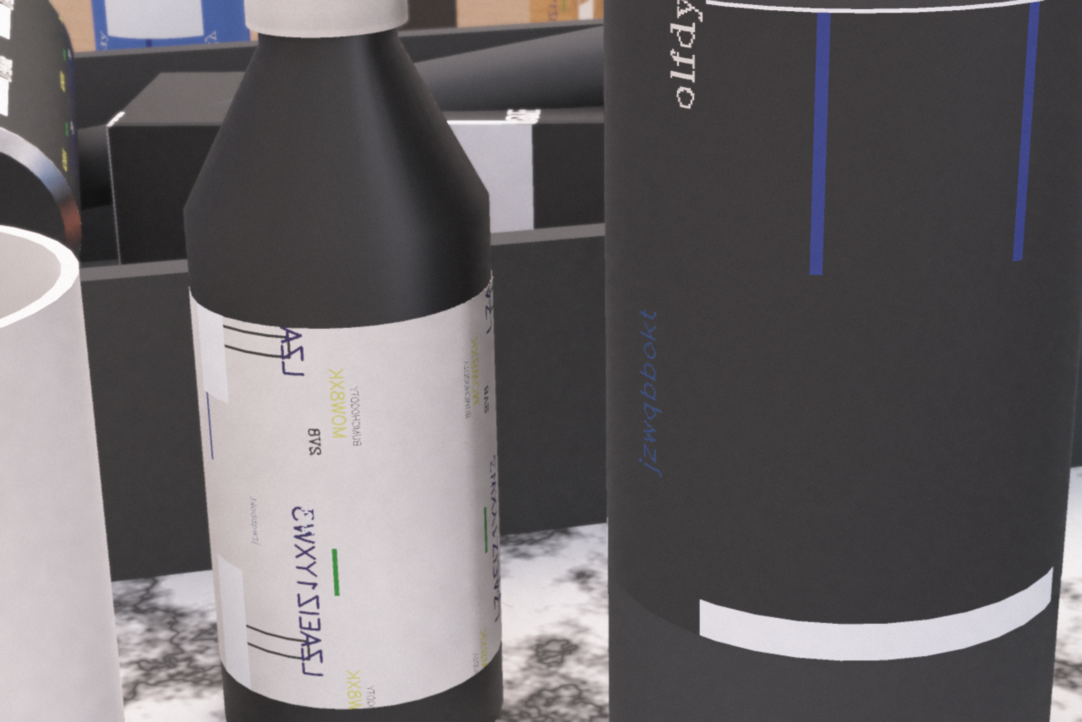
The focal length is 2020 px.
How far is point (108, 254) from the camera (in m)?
0.71
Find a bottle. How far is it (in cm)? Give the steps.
Pixel: (347, 382)
Edges: (195, 365), (493, 357)
Size in pixels = √((493 - 195)² + (365 - 357)²) = 298 px
Real size ≈ 5.7 cm
Distance = focal length · real size / size in pixels = 2020 · 5.7 / 298 = 38.6 cm
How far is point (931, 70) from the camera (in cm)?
32.0
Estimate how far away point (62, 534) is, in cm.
35.8
